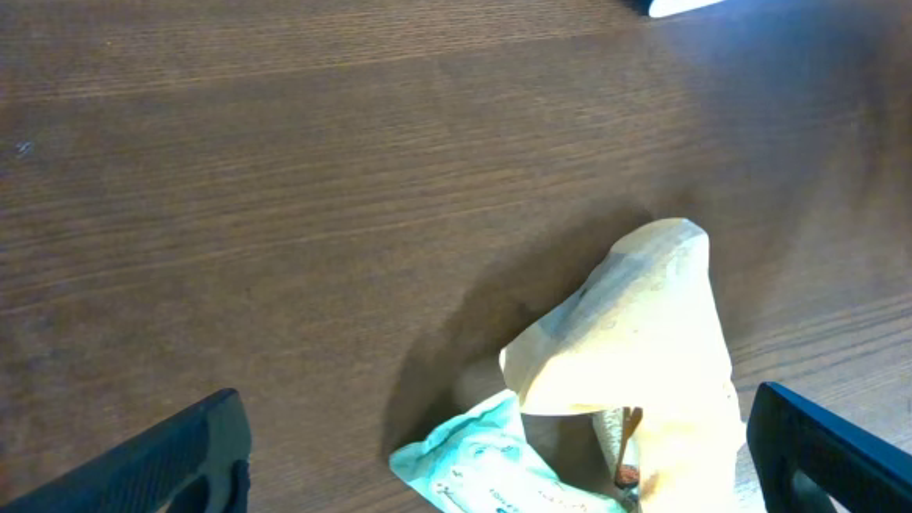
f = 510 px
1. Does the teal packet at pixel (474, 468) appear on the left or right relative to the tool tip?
The teal packet at pixel (474, 468)? left.
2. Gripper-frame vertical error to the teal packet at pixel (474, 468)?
Go 0.15 m down.
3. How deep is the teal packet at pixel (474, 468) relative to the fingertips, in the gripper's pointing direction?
I'd say 0.11 m.
